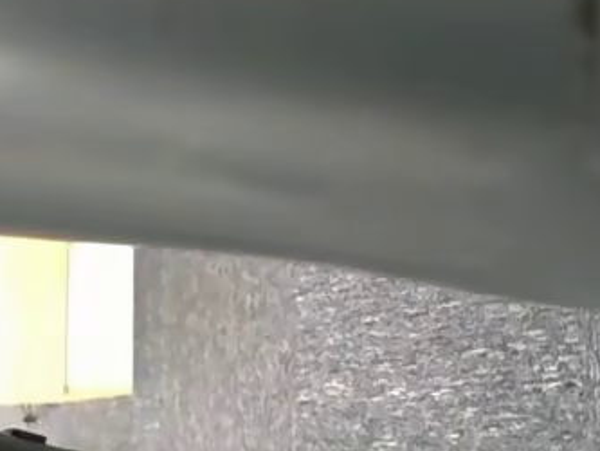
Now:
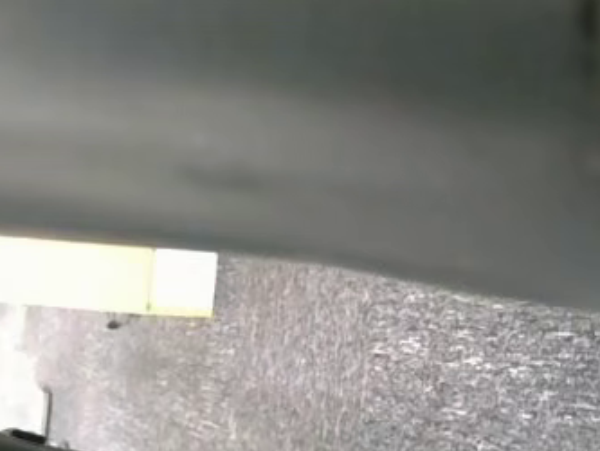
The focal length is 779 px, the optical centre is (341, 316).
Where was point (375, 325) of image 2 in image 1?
[298, 373]
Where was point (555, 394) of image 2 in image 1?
[478, 409]
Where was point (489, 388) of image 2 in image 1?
[415, 415]
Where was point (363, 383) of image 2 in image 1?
[292, 432]
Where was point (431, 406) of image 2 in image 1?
[362, 443]
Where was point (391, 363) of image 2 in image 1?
[318, 408]
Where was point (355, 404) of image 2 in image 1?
out of view
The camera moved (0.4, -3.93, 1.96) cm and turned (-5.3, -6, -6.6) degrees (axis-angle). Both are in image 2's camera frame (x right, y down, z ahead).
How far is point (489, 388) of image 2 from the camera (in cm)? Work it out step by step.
Match in image 1: (415, 415)
Lens distortion: small
With the camera's turn undone = (415, 415) rotated by (5.3, 6, 6.6) degrees = (490, 356)
Shift in y = 356 - 388 = -32 px
Pixels from centre = 356 - 316 = 40 px
Depth = (focal length * move down - pixels from centre * move ahead) / shift = (779 * (-3.93) - 40 * 1.96) / (-32) = (-3061.47 - 78.4) / (-32) = -3139.87 / (-32) = 98.1 cm
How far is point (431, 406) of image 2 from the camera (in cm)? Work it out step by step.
Match in image 1: (362, 443)
Lens distortion: small
With the camera's turn undone = (362, 443) rotated by (5.3, 6, 6.6) degrees = (433, 377)
Shift in y = 377 - 406 = -29 px
Pixels from centre = 377 - 316 = 61 px
Depth = (focal length * move down - pixels from centre * move ahead) / shift = (779 * (-3.93) - 61 * 1.96) / (-29) = (-3061.47 - 119.56) / (-29) = -3181.03 / (-29) = 109.7 cm
